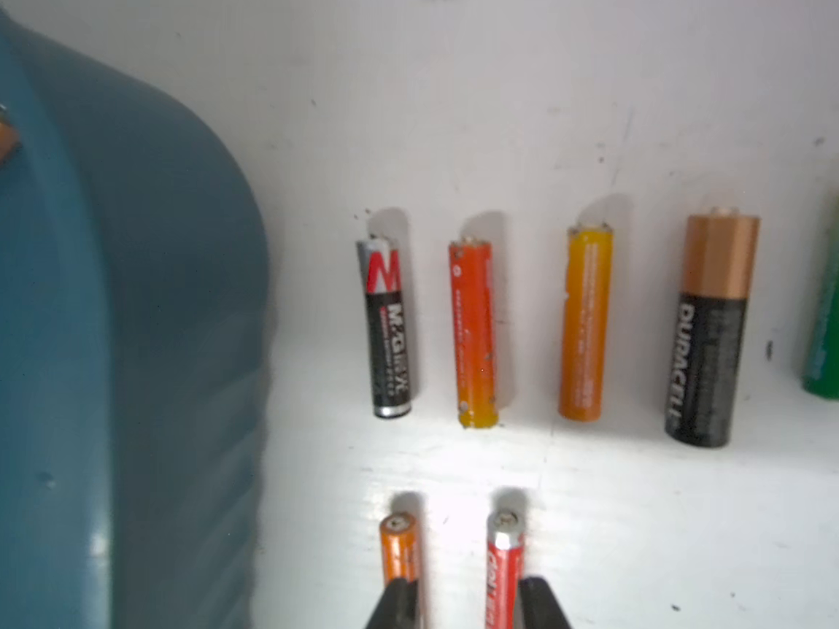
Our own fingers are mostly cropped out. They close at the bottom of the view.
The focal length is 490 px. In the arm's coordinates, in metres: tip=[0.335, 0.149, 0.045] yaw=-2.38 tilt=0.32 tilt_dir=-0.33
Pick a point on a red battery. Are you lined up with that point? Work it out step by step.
Red battery: at (500, 595)
Going straight down, the gripper lands at: (477, 498)
Gap right in the picture ≈ 0.007 m
Gap up in the picture ≈ -0.020 m
Picture right, in the arm's axes = (cos(yaw), sin(yaw)) = (cos(-2.38), sin(-2.38)) = (-0.724, -0.690)
Picture up, in the arm's axes = (-sin(yaw), cos(yaw)) = (0.690, -0.724)
Move = gap right × picture right + gap up × picture up = 0.007 × (-0.724, -0.690) + (-0.020) × (0.690, -0.724) = (-0.019, 0.010) m
Target = tip + move = (0.335, 0.149) + (-0.019, 0.010) = (0.316, 0.159) m
Length of the move = √((-0.019)² + 0.010²) = 0.021 m
Lined up (within 0.02 m)? 0.021 ≥ 0.02, so no
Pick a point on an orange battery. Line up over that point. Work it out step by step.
Orange battery: at (401, 549)
Going straight down, the gripper lands at: (477, 498)
Gap right in the picture ≈ -0.020 m
Gap up in the picture ≈ -0.010 m
Picture right, in the arm's axes = (cos(yaw), sin(yaw)) = (cos(-2.38), sin(-2.38)) = (-0.724, -0.690)
Picture up, in the arm's axes = (-sin(yaw), cos(yaw)) = (0.690, -0.724)
Move = gap right × picture right + gap up × picture up = -0.020 × (-0.724, -0.690) + (-0.010) × (0.690, -0.724) = (0.008, 0.021) m
Target = tip + move = (0.335, 0.149) + (0.008, 0.021) = (0.343, 0.170) m
Length of the move = √(0.008² + 0.021²) = 0.022 m
Lined up already (within 0.02 m)? 0.022 ≥ 0.02, so no
